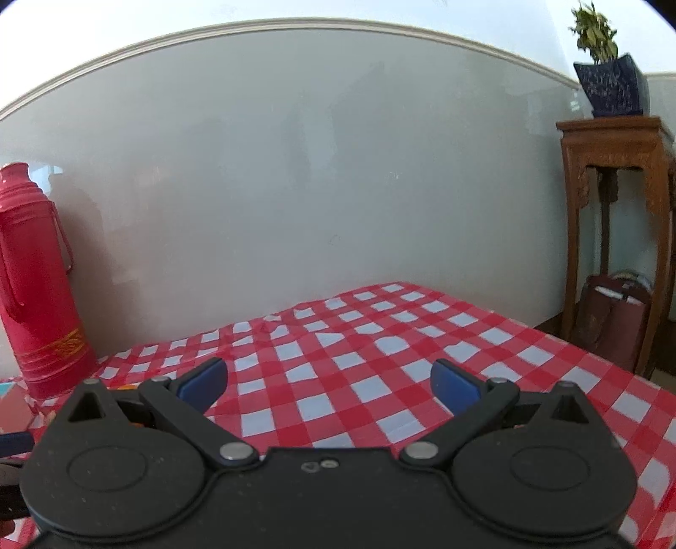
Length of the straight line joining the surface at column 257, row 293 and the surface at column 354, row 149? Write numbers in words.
Thirty-one centimetres.

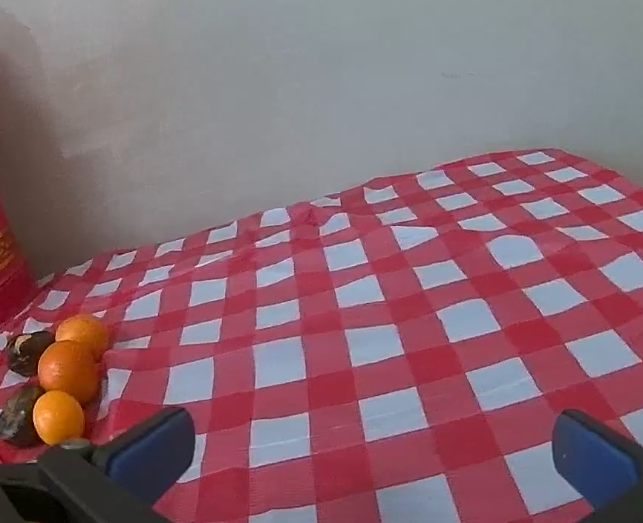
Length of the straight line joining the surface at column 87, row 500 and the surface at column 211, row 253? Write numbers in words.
Forty-three centimetres.

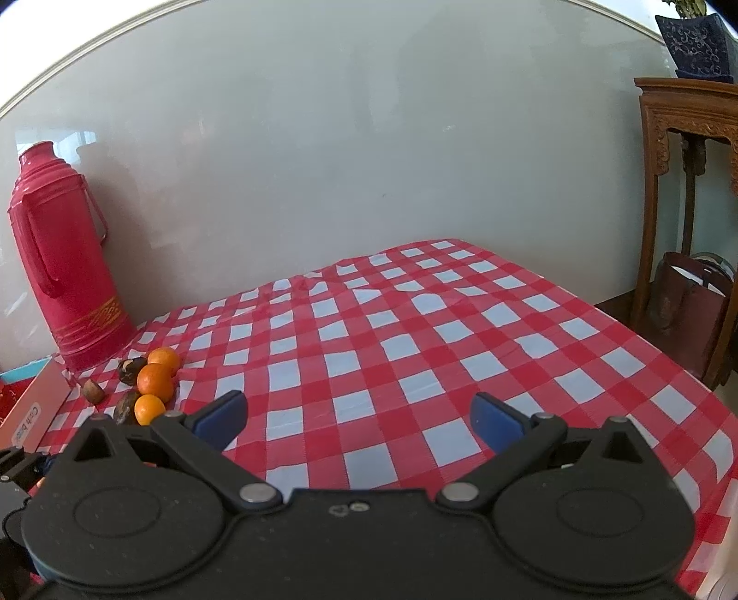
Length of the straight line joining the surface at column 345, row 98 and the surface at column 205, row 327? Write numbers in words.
Forty-one centimetres.

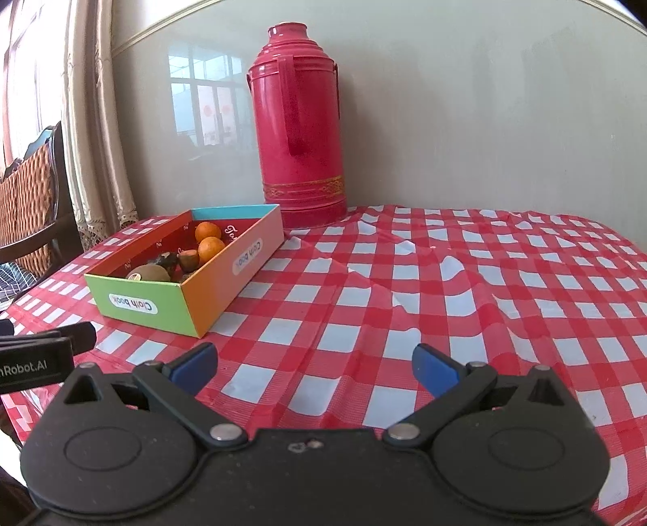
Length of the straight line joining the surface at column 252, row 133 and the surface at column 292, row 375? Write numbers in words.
Fifty-five centimetres.

